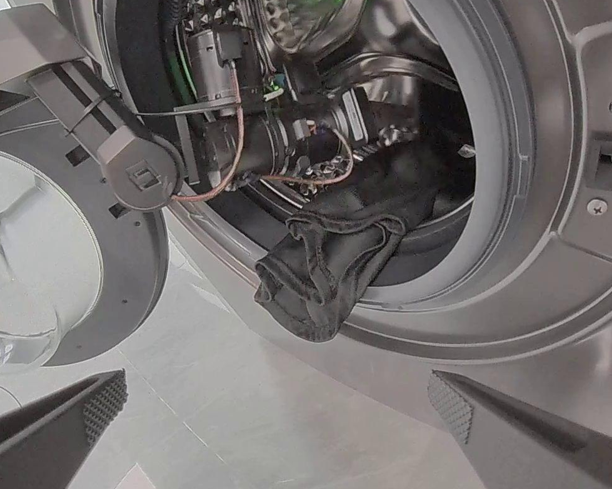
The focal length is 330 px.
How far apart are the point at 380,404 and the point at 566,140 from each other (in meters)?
0.500

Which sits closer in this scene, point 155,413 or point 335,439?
point 335,439

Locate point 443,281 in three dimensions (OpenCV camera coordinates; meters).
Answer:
(0.082, 0.023, 0.189)

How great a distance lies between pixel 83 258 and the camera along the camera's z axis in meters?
0.336

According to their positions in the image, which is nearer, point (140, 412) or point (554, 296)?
point (554, 296)

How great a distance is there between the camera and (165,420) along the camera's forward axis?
590mm

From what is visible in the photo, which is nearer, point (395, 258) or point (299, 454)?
point (395, 258)

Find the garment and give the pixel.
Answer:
(331, 268)

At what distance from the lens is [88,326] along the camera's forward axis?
0.404 metres

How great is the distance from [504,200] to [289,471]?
0.521m

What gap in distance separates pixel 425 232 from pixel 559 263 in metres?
0.139

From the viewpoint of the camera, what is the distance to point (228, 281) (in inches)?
18.74

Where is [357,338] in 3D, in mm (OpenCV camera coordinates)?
(54, 98, 333)

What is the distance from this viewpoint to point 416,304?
22.7 centimetres

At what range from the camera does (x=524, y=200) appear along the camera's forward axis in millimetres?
120

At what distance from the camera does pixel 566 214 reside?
0.374 feet

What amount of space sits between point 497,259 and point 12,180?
0.417 meters

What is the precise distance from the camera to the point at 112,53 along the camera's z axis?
0.669 ft
